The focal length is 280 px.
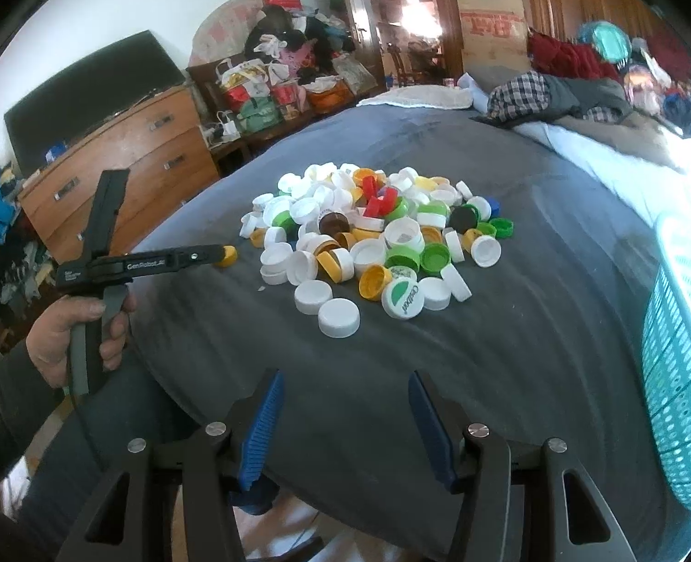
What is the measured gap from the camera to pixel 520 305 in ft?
0.69

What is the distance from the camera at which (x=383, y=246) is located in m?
0.25

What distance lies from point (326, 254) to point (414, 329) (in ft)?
0.32

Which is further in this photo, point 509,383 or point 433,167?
point 433,167

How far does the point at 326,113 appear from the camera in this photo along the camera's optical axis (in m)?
1.46

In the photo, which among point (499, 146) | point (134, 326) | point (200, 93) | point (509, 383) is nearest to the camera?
point (509, 383)

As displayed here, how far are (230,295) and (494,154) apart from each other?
534 millimetres

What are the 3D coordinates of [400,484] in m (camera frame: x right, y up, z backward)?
(0.033, -0.118, -0.132)

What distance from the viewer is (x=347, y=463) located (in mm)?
146

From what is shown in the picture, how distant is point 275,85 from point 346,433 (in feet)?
5.55

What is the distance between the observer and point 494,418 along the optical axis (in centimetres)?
15.0

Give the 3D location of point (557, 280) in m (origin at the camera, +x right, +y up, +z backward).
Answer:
(0.212, 0.005, -0.225)

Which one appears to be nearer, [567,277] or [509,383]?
[509,383]

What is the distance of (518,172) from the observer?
40.7cm

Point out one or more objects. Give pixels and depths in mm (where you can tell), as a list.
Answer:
- teal perforated basket [675,373]
- wooden dresser [133,167]
- yellow cap [230,257]: 297 mm

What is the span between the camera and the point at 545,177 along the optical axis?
0.39 meters

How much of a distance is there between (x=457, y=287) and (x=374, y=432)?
0.13 metres

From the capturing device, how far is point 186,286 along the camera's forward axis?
0.29 metres
